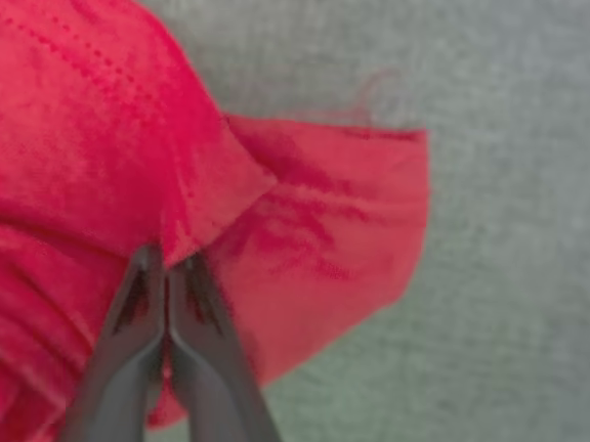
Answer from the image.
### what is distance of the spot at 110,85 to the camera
About 8.9 cm

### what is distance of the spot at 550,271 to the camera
About 12.4 cm

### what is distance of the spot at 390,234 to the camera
About 10.8 cm

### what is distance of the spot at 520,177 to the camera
About 11.9 cm

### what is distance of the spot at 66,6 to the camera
About 8.5 cm

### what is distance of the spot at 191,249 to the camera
About 9.1 cm

